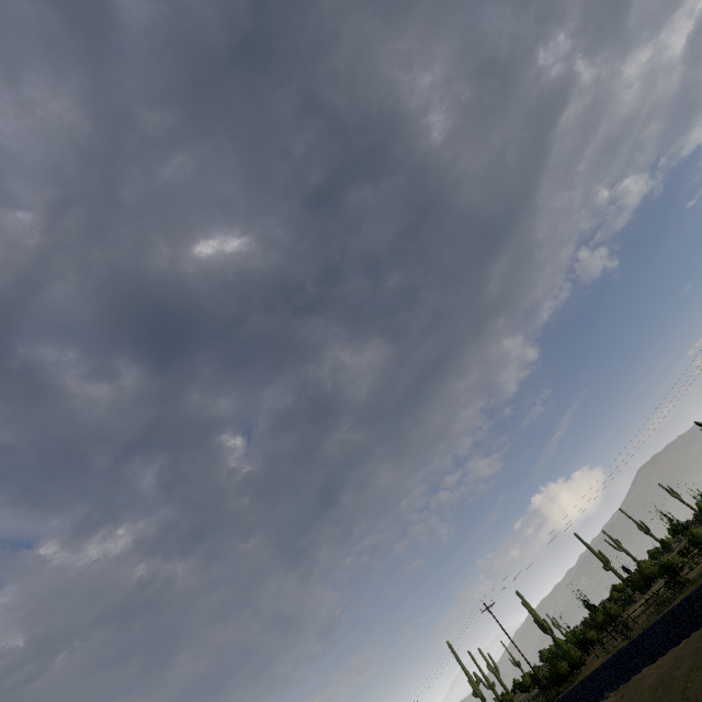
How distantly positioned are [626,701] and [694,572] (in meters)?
16.3

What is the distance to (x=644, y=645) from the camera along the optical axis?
2050cm

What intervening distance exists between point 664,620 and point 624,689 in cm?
725

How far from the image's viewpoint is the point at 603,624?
34562 millimetres

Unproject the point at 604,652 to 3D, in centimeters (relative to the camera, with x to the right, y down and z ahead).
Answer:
(1987, 2356, 2747)

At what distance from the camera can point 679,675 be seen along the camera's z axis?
44.8 ft

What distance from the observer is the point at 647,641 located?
68.1ft

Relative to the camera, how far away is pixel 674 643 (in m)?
16.6

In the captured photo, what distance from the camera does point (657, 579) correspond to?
3794 cm

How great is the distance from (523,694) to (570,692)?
1516 inches

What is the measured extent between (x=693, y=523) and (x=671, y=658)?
2190 inches

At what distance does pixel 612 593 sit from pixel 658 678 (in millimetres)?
43665

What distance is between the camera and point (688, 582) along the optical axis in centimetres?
2450

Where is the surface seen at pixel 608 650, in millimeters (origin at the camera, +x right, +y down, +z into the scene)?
(20015, 23344, 27312)

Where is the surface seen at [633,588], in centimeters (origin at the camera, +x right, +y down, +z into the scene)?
(3118, 2622, 3875)

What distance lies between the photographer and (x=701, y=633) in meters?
15.2

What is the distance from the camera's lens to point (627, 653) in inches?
877
